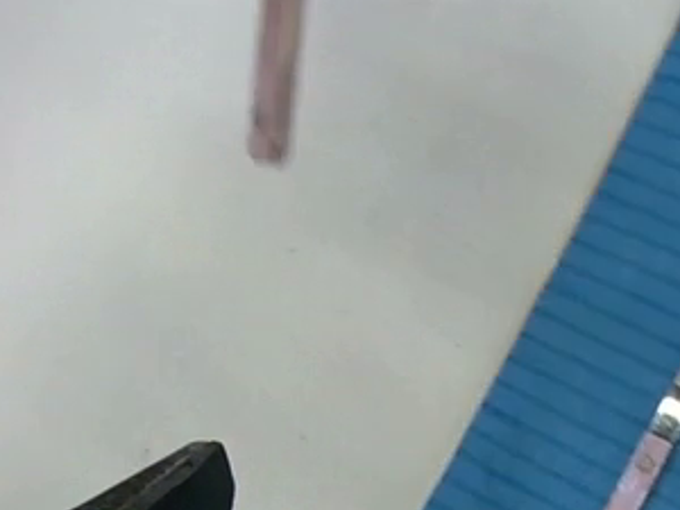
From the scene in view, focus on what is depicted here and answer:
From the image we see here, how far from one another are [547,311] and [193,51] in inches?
10.09

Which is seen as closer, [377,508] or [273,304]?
[377,508]

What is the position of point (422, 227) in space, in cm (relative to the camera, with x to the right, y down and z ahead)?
(3.9, -1.2, 41.6)

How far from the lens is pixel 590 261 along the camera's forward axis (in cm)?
36.8

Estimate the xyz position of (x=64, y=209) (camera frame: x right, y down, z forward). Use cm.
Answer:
(-15.2, -2.4, 52.5)

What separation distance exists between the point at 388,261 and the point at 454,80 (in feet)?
0.303

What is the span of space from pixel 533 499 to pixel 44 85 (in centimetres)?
38.1

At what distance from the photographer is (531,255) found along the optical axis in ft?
1.270

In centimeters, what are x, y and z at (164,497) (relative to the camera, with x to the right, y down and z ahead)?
(-2.3, 3.2, 11.9)

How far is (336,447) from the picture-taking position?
1.330 feet

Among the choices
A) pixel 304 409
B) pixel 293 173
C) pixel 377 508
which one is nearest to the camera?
pixel 377 508

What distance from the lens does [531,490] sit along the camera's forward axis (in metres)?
0.353

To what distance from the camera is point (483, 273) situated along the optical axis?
39.5cm

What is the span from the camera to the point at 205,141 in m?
0.491

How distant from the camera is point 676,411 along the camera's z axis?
0.335m

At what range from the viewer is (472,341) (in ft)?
1.278

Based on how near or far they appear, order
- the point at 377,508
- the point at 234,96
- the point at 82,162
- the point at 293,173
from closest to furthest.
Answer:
the point at 377,508
the point at 293,173
the point at 234,96
the point at 82,162

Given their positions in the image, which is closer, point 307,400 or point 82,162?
point 307,400

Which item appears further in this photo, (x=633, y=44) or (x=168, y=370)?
(x=168, y=370)

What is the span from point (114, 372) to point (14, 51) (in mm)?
225

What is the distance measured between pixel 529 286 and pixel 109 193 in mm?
248

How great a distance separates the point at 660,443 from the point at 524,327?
75 millimetres

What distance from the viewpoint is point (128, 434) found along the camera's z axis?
1.517 feet
